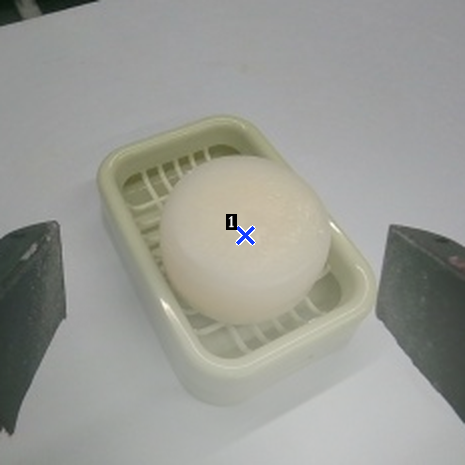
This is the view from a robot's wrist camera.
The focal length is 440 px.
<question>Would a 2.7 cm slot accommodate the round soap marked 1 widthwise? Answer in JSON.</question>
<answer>{"result": false}</answer>
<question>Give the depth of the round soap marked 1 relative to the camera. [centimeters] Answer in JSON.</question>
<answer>{"result_cm": 16}</answer>
